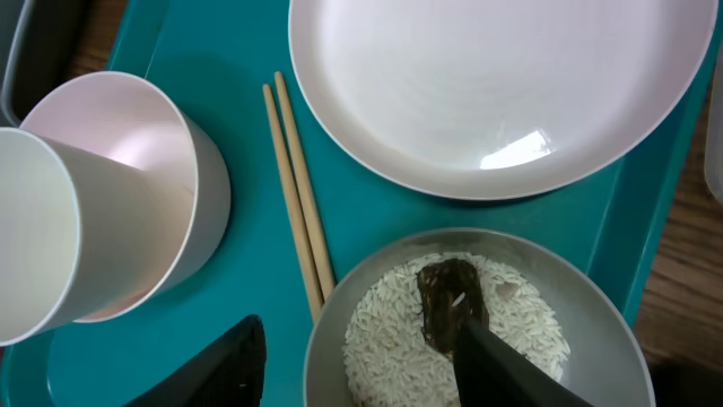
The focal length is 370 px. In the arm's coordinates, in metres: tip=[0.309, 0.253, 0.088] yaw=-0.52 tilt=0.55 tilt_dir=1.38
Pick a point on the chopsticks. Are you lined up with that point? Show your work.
Chopsticks: at (296, 204)
Spot straight below the gripper: (387, 296)
Error right in the image ≈ -0.053 m
Error up in the image ≈ 0.044 m
Image right, in the arm's axes = (cos(yaw), sin(yaw)) = (cos(-0.52), sin(-0.52)) = (0.868, -0.497)
Image up, in the arm's axes = (-sin(yaw), cos(yaw)) = (0.497, 0.868)
Move = error right × image right + error up × image up = -0.053 × (0.868, -0.497) + 0.044 × (0.497, 0.868) = (-0.024, 0.065) m
Target = tip + move = (0.309, 0.253) + (-0.024, 0.065) = (0.285, 0.318) m
Length of the move = √((-0.024)² + 0.065²) = 0.069 m
Lined up (within 0.02 m)? 0.069 ≥ 0.02, so no
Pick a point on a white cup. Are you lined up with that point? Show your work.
White cup: at (28, 249)
Spot straight below the gripper: (387, 296)
Error right in the image ≈ -0.144 m
Error up in the image ≈ 0.019 m
Image right, in the arm's axes = (cos(yaw), sin(yaw)) = (cos(-0.52), sin(-0.52)) = (0.868, -0.497)
Image up, in the arm's axes = (-sin(yaw), cos(yaw)) = (0.497, 0.868)
Move = error right × image right + error up × image up = -0.144 × (0.868, -0.497) + 0.019 × (0.497, 0.868) = (-0.116, 0.088) m
Target = tip + move = (0.309, 0.253) + (-0.116, 0.088) = (0.193, 0.341) m
Length of the move = √((-0.116)² + 0.088²) = 0.146 m
Lined up (within 0.02 m)? 0.146 ≥ 0.02, so no
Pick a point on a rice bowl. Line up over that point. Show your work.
Rice bowl: at (565, 284)
Spot straight below the gripper: (387, 296)
Error right in the image ≈ 0.069 m
Error up in the image ≈ 0.008 m
Image right, in the arm's axes = (cos(yaw), sin(yaw)) = (cos(-0.52), sin(-0.52)) = (0.868, -0.497)
Image up, in the arm's axes = (-sin(yaw), cos(yaw)) = (0.497, 0.868)
Move = error right × image right + error up × image up = 0.069 × (0.868, -0.497) + 0.008 × (0.497, 0.868) = (0.064, -0.027) m
Target = tip + move = (0.309, 0.253) + (0.064, -0.027) = (0.373, 0.226) m
Length of the move = √(0.064² + (-0.027)²) = 0.069 m
Already lined up (within 0.02 m)? 0.069 ≥ 0.02, so no
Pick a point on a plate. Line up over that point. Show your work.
Plate: at (497, 91)
Spot straight below the gripper: (387, 296)
Error right in the image ≈ 0.052 m
Error up in the image ≈ 0.099 m
Image right, in the arm's axes = (cos(yaw), sin(yaw)) = (cos(-0.52), sin(-0.52)) = (0.868, -0.497)
Image up, in the arm's axes = (-sin(yaw), cos(yaw)) = (0.497, 0.868)
Move = error right × image right + error up × image up = 0.052 × (0.868, -0.497) + 0.099 × (0.497, 0.868) = (0.094, 0.060) m
Target = tip + move = (0.309, 0.253) + (0.094, 0.060) = (0.403, 0.313) m
Length of the move = √(0.094² + 0.060²) = 0.112 m
Already lined up (within 0.02 m)? 0.112 ≥ 0.02, so no
